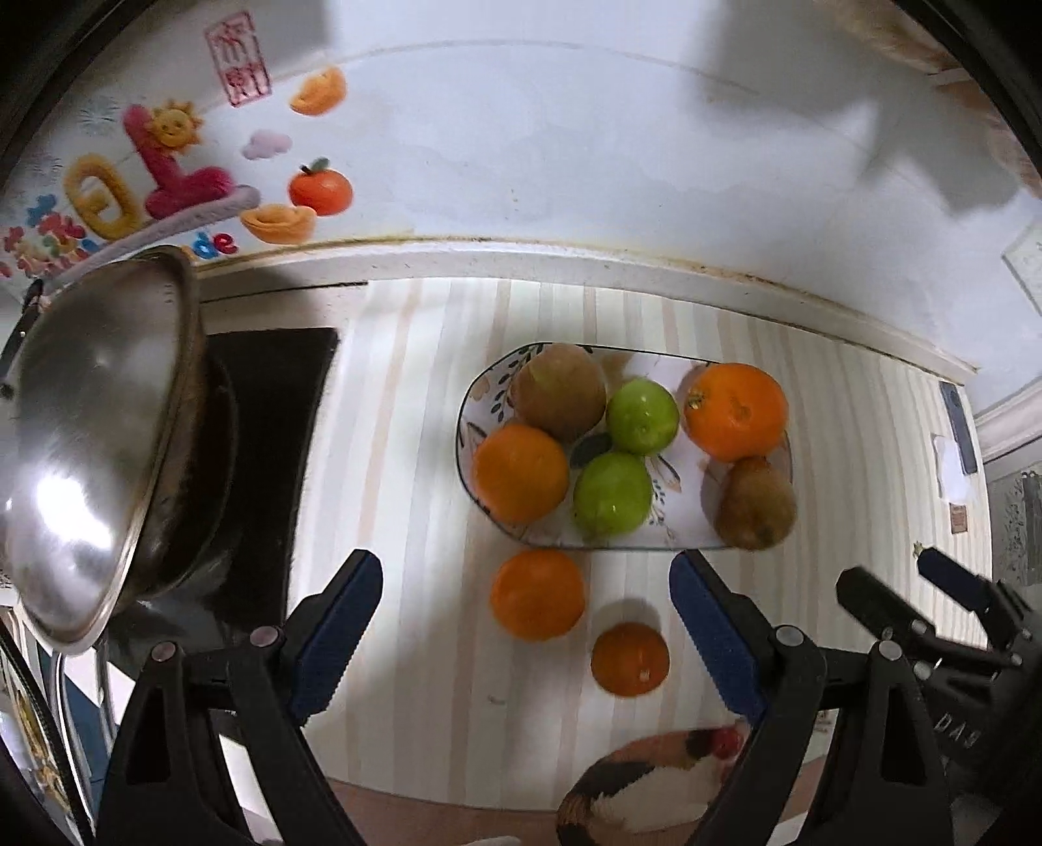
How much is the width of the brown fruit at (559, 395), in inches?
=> I'd estimate 2.4 in.
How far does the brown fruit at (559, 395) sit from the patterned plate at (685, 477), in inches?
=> Somewhere around 5.0 in.
